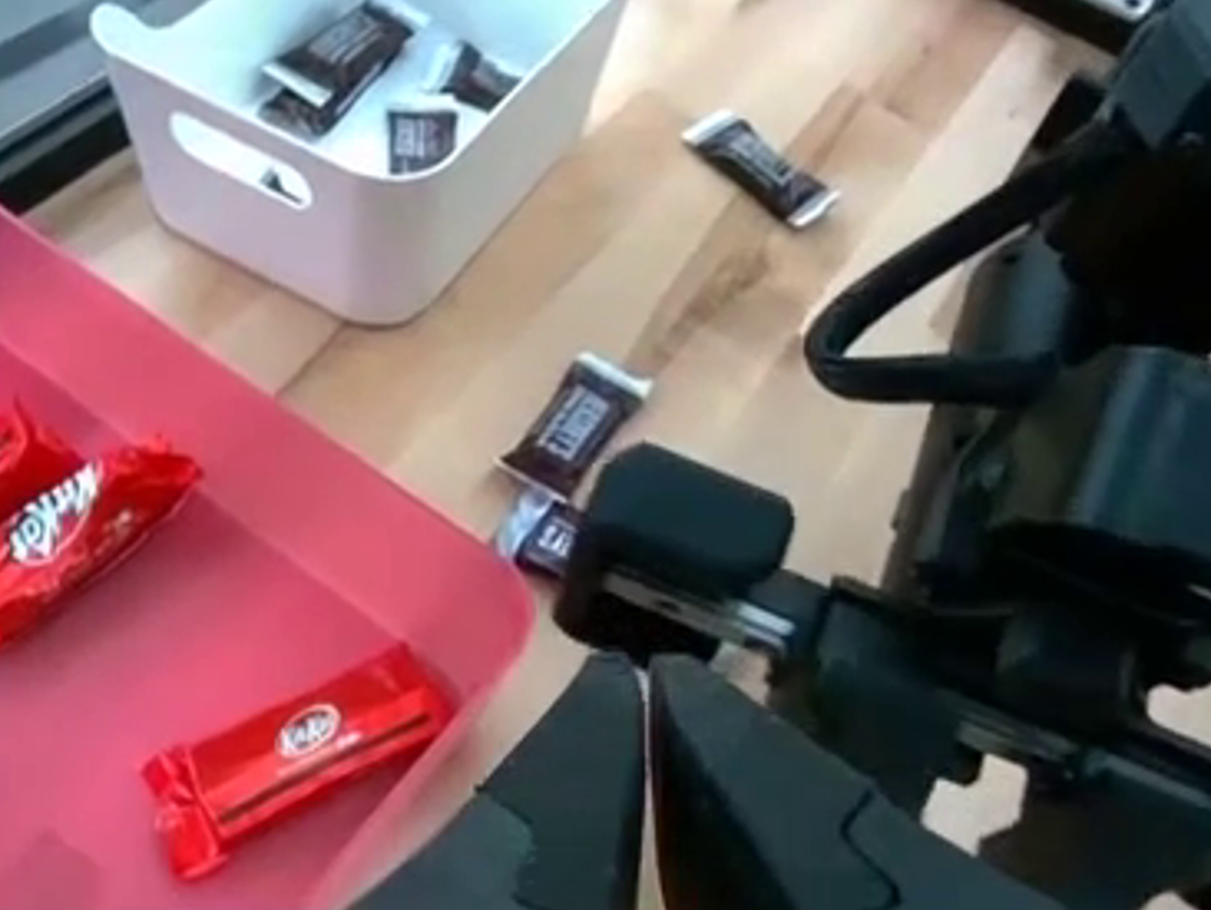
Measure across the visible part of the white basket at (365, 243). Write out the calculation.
Real size ≈ 20.1 cm
Edges: (154, 208), (623, 1)
Apparent size = √((623 − 154)² + (208 − 1)²) = 513 px
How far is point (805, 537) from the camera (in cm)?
39.1
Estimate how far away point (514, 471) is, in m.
0.38
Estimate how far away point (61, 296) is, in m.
0.34
